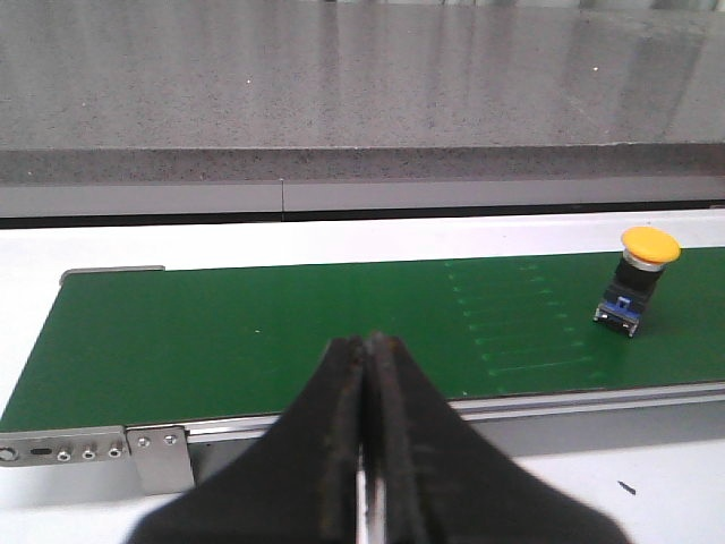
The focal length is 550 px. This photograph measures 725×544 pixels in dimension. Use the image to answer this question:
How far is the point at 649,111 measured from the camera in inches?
27.39

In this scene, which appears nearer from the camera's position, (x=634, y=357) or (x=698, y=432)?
(x=634, y=357)

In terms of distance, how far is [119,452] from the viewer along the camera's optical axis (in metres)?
0.338

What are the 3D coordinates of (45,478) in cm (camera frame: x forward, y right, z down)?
(38.1, -21.6, 15.8)

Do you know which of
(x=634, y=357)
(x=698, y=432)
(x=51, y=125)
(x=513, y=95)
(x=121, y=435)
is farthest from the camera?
(x=513, y=95)

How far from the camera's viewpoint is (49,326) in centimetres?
40.0

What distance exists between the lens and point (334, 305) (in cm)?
43.0

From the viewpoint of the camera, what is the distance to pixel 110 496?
0.374 meters

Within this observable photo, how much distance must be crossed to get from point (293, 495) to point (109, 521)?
36.7cm

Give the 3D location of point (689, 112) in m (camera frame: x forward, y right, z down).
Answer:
(0.697, 0.405, -0.167)

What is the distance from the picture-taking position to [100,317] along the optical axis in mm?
409

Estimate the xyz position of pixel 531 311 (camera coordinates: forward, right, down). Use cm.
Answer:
(43.3, 13.1, 5.0)

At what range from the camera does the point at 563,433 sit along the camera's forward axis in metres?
0.427

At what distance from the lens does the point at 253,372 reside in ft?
1.226

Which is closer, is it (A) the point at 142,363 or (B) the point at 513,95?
(A) the point at 142,363

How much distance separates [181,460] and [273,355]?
8.6 centimetres

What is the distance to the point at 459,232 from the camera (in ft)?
2.080

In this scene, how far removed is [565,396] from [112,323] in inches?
12.63

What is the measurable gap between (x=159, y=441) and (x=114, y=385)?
4.9 centimetres

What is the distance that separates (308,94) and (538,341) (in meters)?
0.442

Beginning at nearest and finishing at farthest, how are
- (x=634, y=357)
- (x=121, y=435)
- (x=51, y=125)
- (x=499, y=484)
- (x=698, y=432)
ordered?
1. (x=499, y=484)
2. (x=121, y=435)
3. (x=634, y=357)
4. (x=698, y=432)
5. (x=51, y=125)

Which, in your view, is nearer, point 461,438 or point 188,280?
point 461,438

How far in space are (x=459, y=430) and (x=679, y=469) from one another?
16.29 inches
